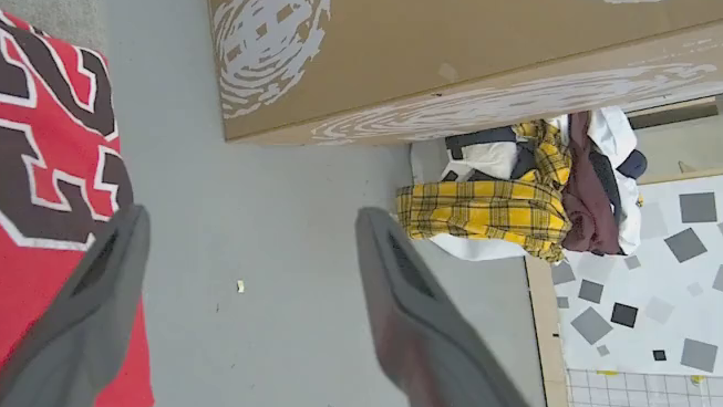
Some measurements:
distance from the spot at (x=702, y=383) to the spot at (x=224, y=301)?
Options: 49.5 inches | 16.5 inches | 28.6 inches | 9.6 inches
49.5 inches
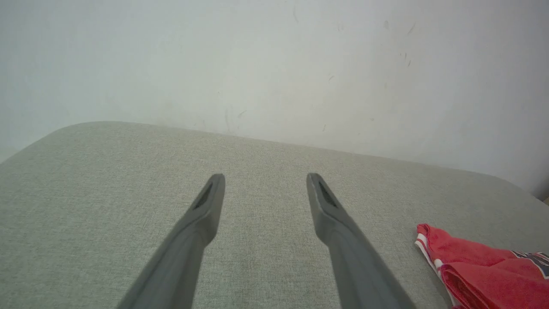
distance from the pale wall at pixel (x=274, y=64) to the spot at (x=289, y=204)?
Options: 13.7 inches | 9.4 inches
13.7 inches
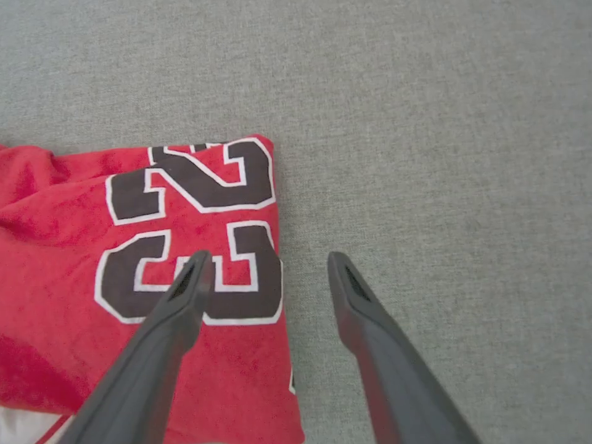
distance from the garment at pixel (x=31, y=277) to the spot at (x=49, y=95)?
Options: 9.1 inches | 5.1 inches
5.1 inches
